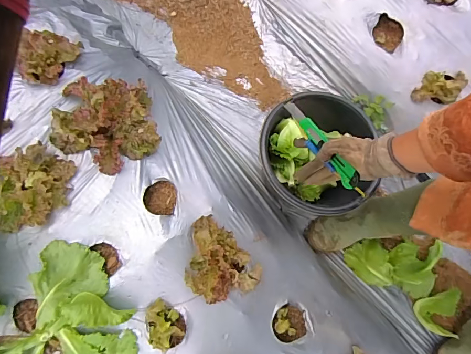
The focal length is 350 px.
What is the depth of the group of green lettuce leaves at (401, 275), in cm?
92.1
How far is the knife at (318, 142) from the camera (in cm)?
60.0
